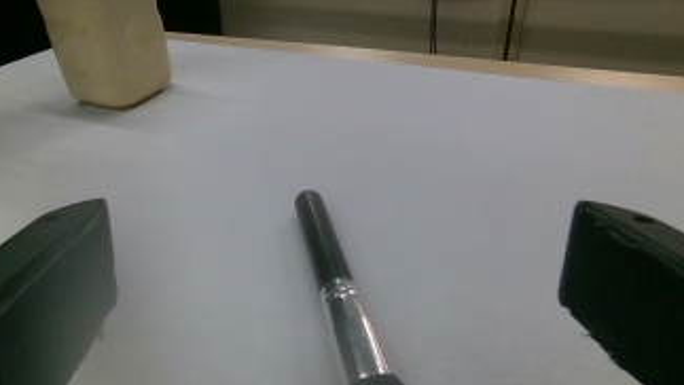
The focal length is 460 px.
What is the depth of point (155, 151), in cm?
35.1
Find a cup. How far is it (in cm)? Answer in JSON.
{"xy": [98, 3], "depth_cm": 37.2}
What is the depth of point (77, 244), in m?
0.075
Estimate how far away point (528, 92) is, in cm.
38.6
